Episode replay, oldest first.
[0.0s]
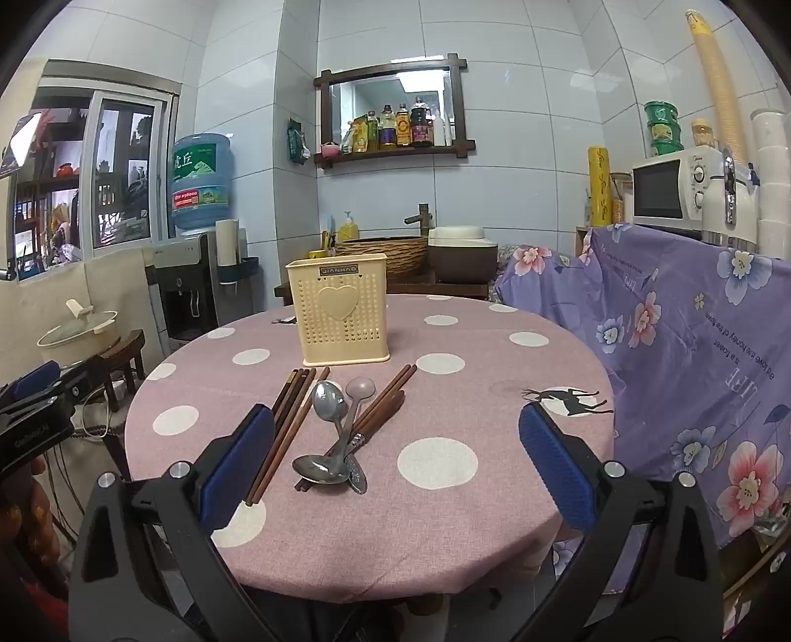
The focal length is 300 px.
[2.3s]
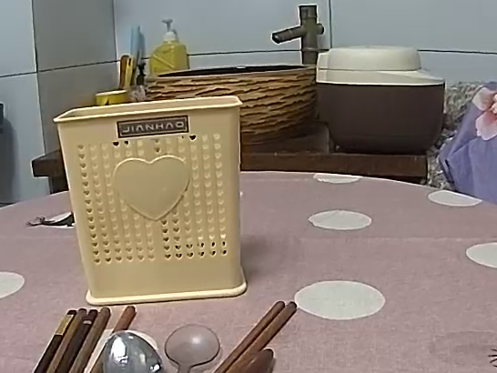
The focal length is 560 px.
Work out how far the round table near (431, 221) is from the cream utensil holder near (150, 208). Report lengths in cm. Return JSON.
{"value_cm": 33.1}
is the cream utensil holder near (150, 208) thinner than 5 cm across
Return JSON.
{"value": false}
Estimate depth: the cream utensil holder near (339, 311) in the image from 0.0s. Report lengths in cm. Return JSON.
{"value_cm": 42.3}
